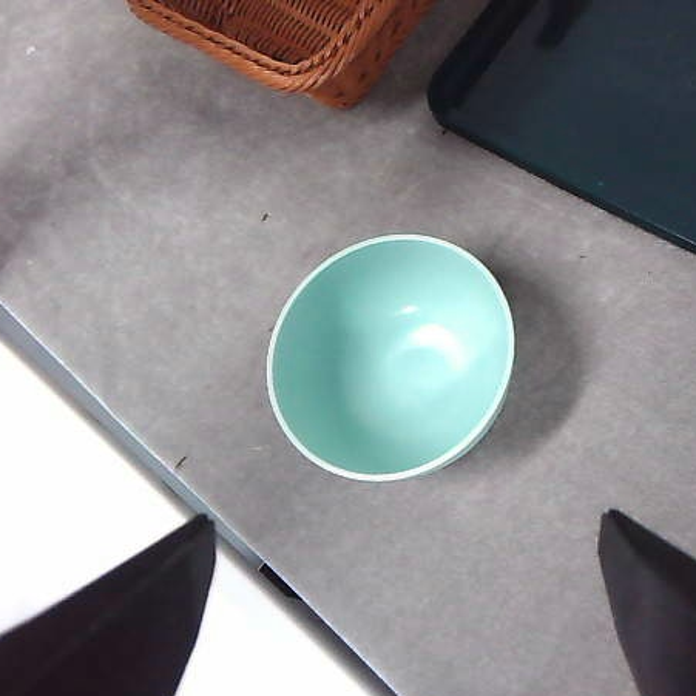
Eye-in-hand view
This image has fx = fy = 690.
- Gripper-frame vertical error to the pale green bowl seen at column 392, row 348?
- down by 5.4 centimeters
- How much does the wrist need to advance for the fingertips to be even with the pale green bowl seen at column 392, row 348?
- 25.2 centimeters
